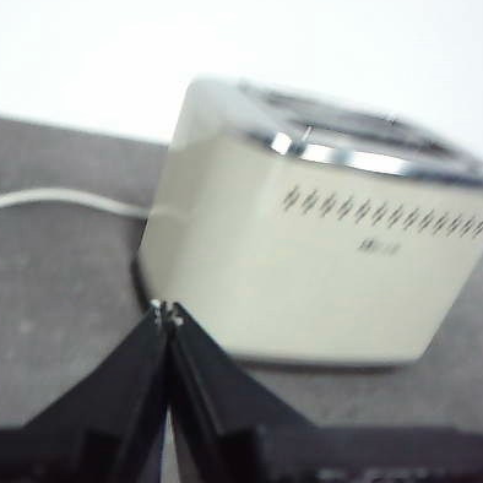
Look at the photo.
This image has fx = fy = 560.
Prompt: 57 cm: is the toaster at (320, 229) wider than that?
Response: No

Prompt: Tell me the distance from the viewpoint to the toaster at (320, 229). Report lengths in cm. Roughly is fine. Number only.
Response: 36

